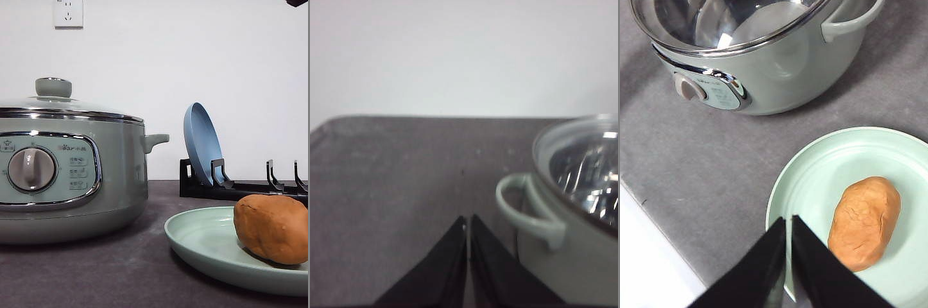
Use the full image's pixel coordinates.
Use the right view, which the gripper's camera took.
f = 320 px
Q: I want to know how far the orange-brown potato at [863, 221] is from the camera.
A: Around 0.274 m.
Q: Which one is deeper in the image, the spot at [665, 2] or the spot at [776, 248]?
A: The spot at [665, 2].
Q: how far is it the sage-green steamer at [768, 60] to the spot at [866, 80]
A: Around 0.150 m.
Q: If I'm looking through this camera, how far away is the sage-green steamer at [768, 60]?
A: Around 0.288 m.
